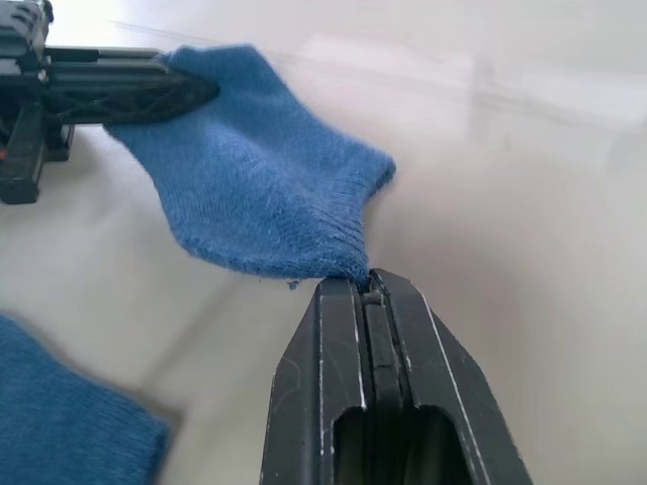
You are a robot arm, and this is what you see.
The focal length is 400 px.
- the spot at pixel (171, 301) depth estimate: 15.2 centimetres
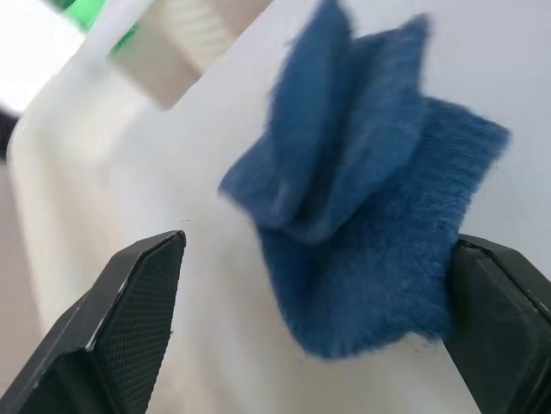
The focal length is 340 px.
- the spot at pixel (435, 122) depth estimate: 8.9 centimetres
